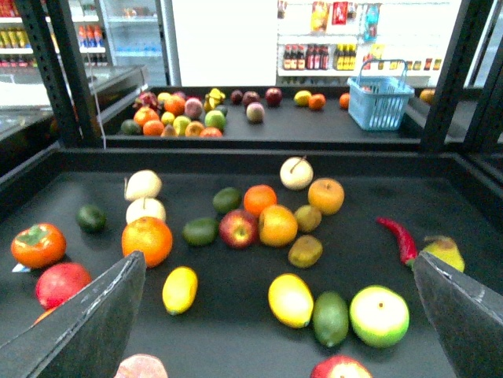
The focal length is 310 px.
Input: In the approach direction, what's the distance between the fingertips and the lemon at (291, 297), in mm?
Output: 285 millimeters
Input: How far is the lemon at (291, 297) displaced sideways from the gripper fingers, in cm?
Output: Right: 5.6 centimeters
